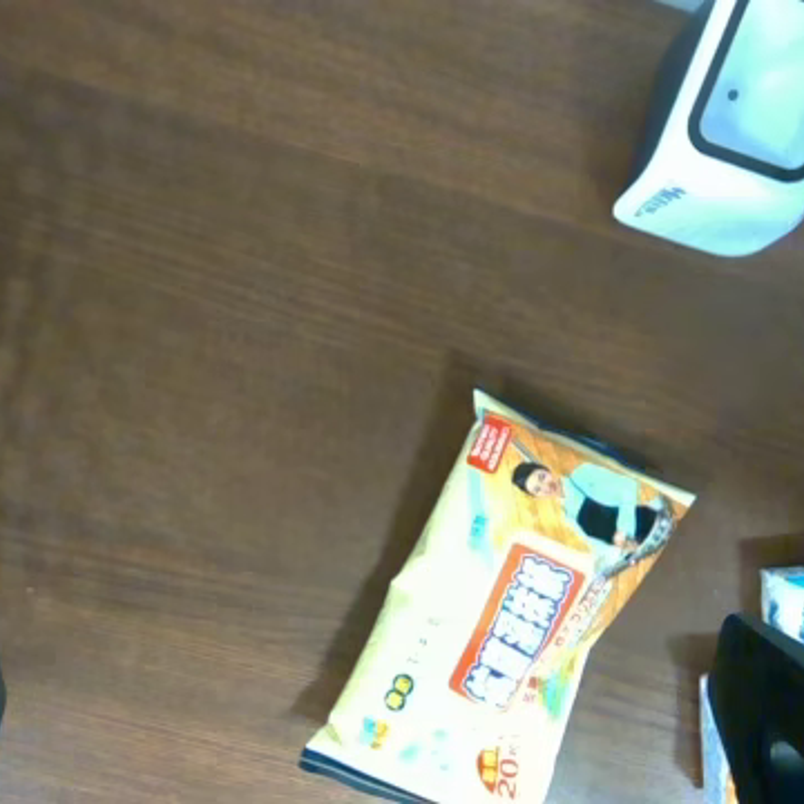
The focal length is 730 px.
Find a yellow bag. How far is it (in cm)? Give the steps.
Position in the image: (541, 546)
Endpoints: (394, 579), (581, 668)
Apparent span = √((581 − 394)² + (668 − 579)²) = 207 px
Physical span ≈ 10.9 cm
Distance from the camera = focal length × physical span / apparent span = 730 × 10.9 / 207 = 38.4 cm
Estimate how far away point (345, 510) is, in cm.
41.1
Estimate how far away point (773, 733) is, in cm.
8.2
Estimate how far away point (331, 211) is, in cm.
41.7
